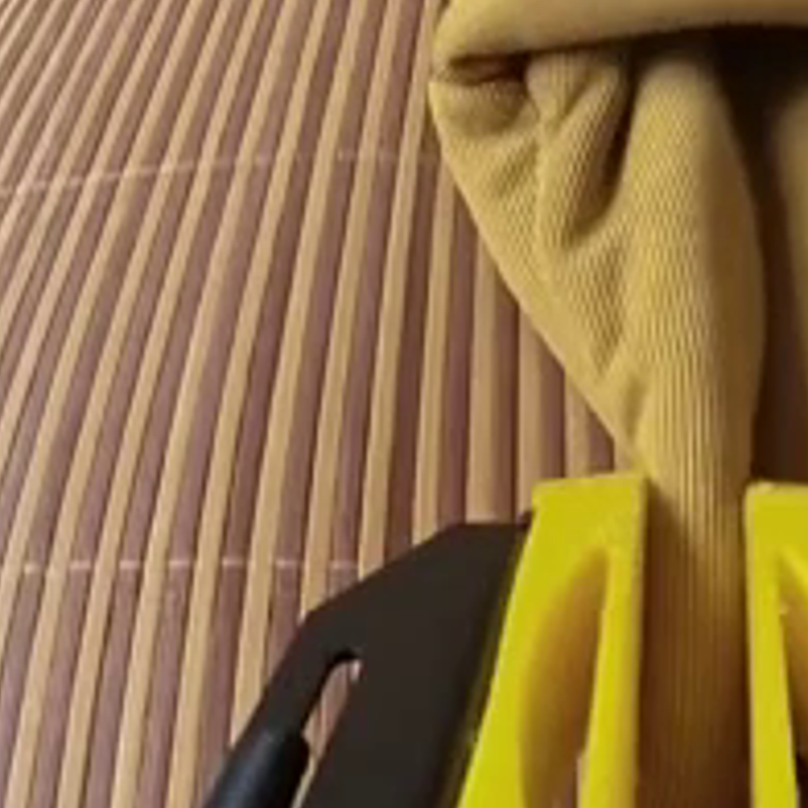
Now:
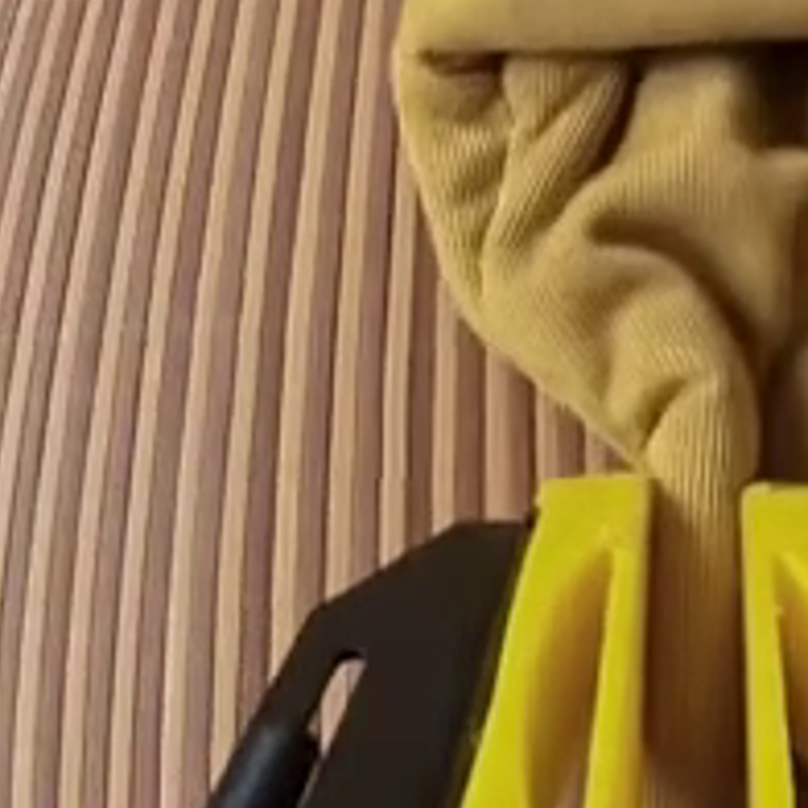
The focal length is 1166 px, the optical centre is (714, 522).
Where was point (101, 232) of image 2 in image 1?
[183, 86]
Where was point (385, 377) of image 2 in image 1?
[408, 153]
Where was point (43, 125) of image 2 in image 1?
[141, 31]
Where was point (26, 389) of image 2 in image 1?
[108, 179]
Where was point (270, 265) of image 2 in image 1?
[320, 93]
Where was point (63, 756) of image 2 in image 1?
[94, 408]
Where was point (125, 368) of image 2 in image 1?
[194, 160]
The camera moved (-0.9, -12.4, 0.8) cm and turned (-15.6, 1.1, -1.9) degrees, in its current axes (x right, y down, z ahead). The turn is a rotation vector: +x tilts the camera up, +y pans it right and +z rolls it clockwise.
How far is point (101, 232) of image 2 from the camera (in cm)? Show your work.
Match in image 1: (183, 86)
Lens distortion: too large to triangulate
Estimated depth ≈ 21.9 cm
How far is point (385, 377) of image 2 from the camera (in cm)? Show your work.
Match in image 1: (408, 153)
Lens distortion: too large to triangulate
Estimated depth ≈ 21.3 cm
